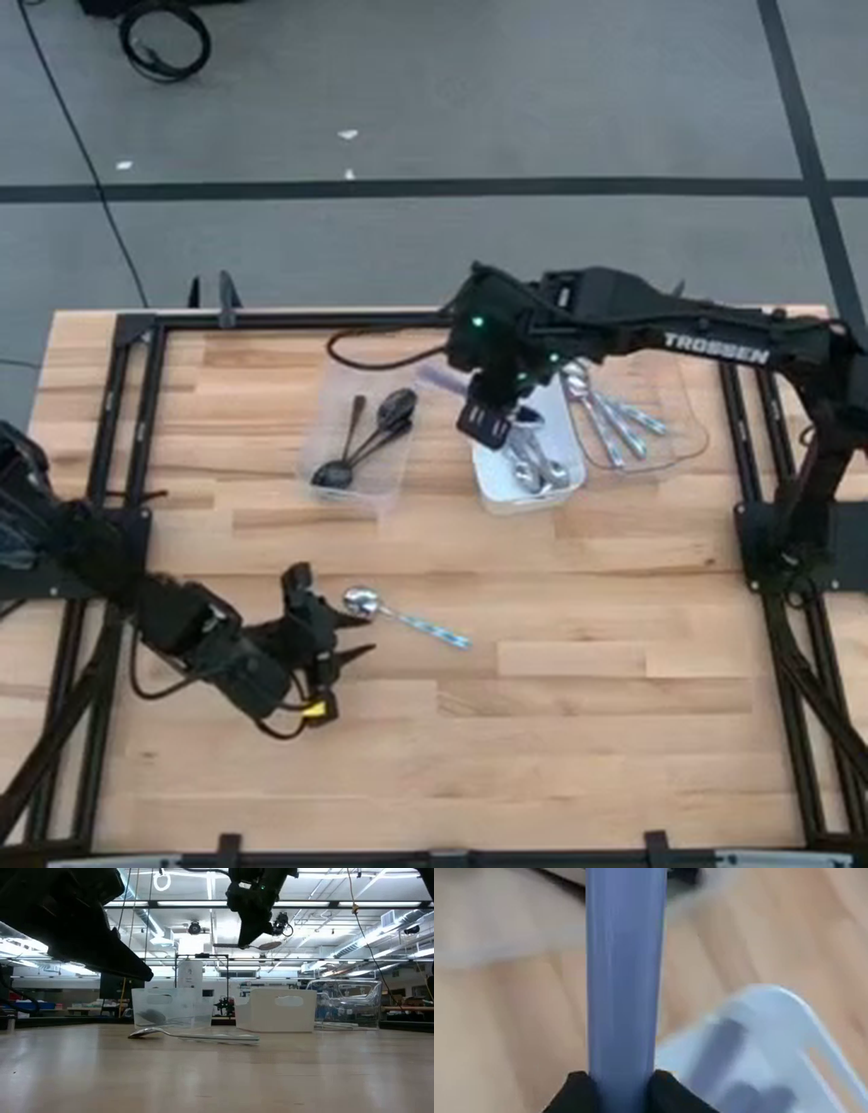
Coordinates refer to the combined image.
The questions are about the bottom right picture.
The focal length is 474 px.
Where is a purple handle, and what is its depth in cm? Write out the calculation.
Position in the image: (625, 919)
Edge pixels: (589, 953), (660, 953)
Span in pixels = 660 − 589 = 71 px
Actual span ≈ 1.4 cm
Distance from the camera = focal length × actual span / span in pixels = 474 × 1.4 / 71 = 9.3 cm
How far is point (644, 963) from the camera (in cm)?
9.3
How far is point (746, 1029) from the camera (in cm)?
29.2
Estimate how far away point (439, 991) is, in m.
0.315
